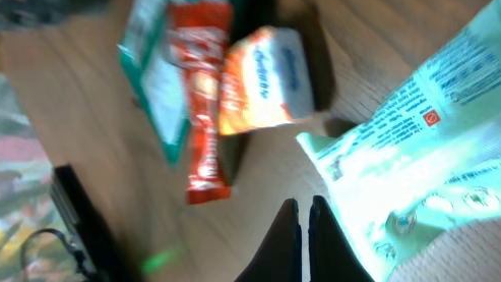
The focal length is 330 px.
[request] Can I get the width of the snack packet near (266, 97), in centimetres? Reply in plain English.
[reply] The snack packet near (266, 97) is approximately 5.2 cm in width.
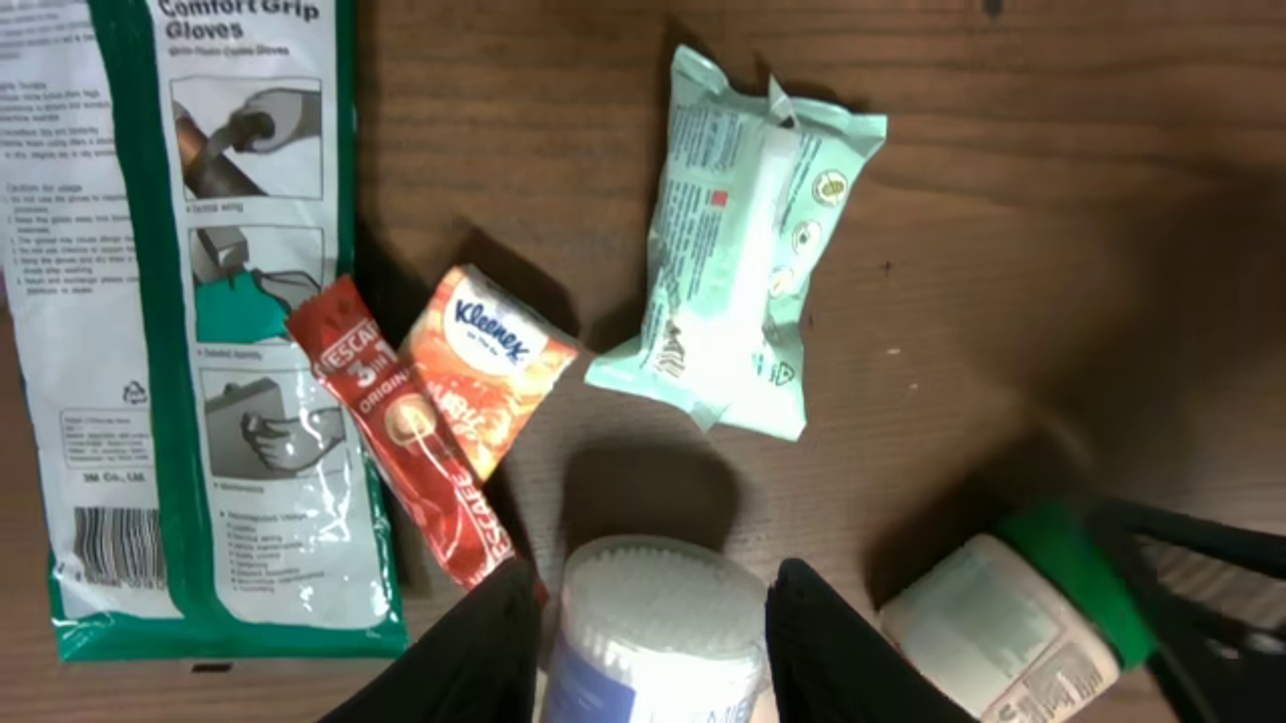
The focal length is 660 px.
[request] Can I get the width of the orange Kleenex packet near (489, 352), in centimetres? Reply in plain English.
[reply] The orange Kleenex packet near (489, 352) is approximately 5.1 cm in width.
